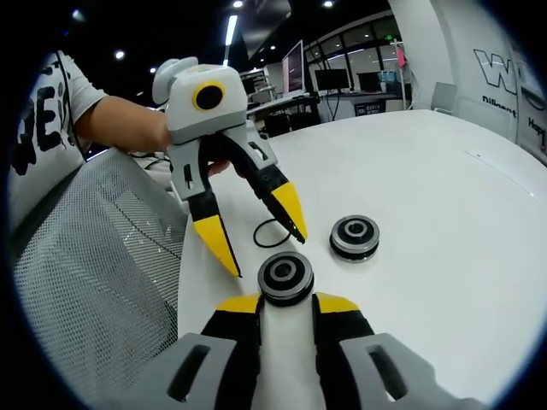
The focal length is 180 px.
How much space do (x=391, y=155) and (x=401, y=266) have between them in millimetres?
239

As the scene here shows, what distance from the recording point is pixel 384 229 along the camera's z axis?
158 millimetres

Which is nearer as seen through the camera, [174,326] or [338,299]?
[338,299]

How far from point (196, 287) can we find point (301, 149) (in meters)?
0.35

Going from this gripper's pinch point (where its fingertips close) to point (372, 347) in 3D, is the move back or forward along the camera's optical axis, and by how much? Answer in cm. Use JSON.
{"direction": "back", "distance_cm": 7.9}

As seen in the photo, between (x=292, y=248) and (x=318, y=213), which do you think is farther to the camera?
(x=318, y=213)

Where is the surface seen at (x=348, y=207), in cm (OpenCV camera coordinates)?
(7.7, -0.3, 19.9)

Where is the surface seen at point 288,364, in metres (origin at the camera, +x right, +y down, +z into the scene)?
(0.005, 0.102, 0.086)

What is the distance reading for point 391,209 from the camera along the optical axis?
17.6 centimetres

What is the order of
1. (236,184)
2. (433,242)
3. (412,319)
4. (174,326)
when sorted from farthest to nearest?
(236,184)
(174,326)
(433,242)
(412,319)

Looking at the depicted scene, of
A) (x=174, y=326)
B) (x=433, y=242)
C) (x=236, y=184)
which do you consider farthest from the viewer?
(x=236, y=184)

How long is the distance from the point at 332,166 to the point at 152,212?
1.032 ft

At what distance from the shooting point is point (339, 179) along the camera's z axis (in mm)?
252

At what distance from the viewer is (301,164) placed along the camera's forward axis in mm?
328

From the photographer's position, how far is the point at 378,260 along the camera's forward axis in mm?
134

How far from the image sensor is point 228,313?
77 mm

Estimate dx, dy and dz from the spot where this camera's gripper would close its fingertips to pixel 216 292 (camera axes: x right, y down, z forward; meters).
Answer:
(-0.064, 0.015, 0.022)

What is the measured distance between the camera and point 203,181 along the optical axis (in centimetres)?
14.1

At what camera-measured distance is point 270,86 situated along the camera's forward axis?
3.65 metres

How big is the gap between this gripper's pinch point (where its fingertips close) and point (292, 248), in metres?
0.05

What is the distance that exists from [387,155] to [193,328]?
1.243 ft

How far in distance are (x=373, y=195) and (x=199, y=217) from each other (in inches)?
7.64

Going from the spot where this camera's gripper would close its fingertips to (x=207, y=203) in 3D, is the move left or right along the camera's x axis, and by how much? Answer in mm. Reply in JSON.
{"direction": "left", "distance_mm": 61}

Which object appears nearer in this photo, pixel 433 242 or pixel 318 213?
pixel 433 242

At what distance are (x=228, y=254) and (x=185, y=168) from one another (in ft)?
0.28

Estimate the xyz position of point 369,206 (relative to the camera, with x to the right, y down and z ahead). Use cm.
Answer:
(10.1, -0.4, 19.0)

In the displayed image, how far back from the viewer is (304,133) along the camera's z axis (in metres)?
0.52
